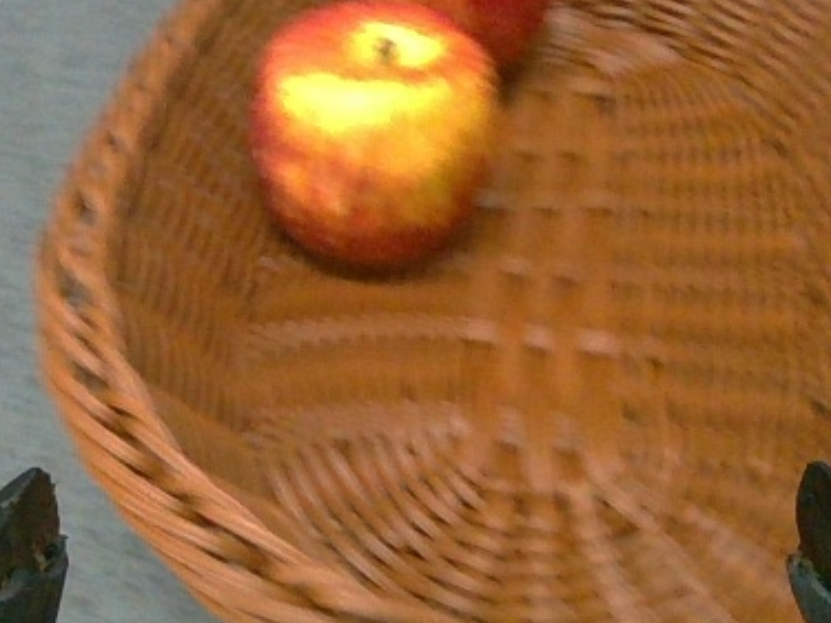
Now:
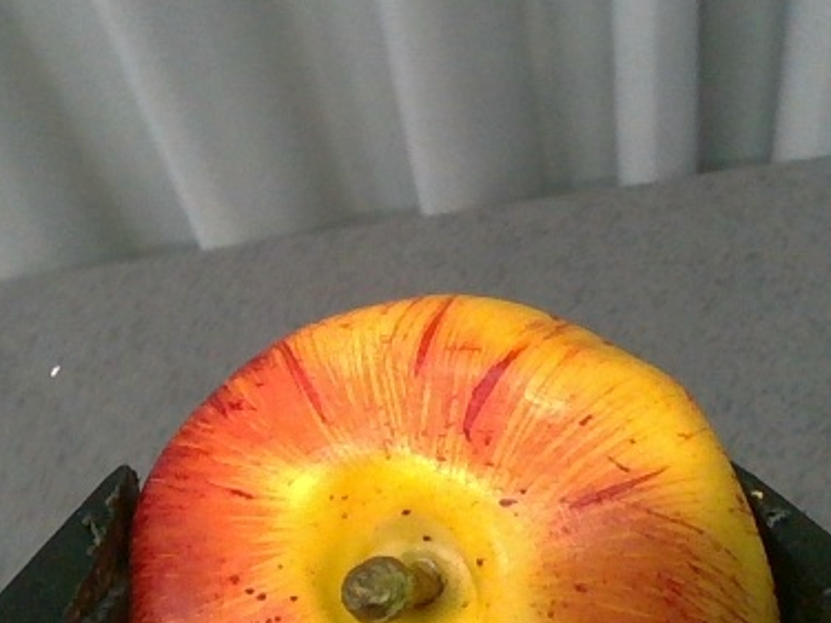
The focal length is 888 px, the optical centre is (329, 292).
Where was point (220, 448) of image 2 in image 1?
moved
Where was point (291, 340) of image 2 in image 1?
moved
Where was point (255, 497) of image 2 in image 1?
moved
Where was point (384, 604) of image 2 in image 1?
moved
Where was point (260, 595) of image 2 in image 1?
moved
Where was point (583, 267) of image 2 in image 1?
out of view
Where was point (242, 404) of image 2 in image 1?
moved
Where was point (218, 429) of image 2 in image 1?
moved
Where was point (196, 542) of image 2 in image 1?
moved
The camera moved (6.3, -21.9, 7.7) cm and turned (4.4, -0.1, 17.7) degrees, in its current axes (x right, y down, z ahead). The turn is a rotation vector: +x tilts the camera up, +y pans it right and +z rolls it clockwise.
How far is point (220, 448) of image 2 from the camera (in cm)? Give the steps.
Match in image 1: it moved, so can't triangulate
Estimated depth: about 8.6 cm
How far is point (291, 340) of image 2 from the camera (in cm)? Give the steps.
Match in image 1: it moved, so can't triangulate
Estimated depth: about 9.3 cm
